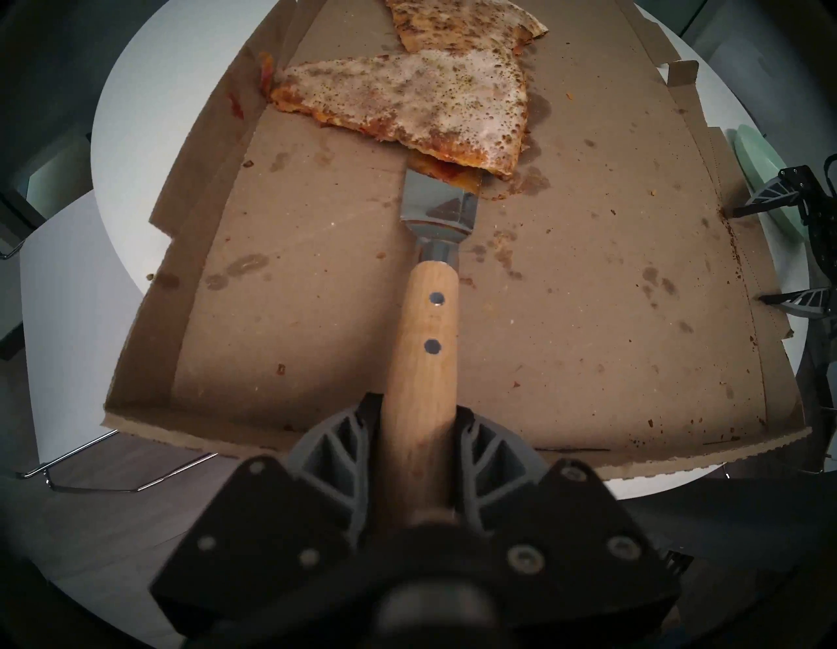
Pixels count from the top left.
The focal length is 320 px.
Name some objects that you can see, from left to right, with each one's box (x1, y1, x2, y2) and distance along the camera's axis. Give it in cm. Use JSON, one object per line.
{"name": "cardboard pizza box", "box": [105, 0, 808, 479], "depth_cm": 19.2}
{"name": "pizza slice", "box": [270, 47, 527, 179], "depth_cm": 19.1}
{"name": "pizza slice", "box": [385, 0, 548, 54], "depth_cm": 24.5}

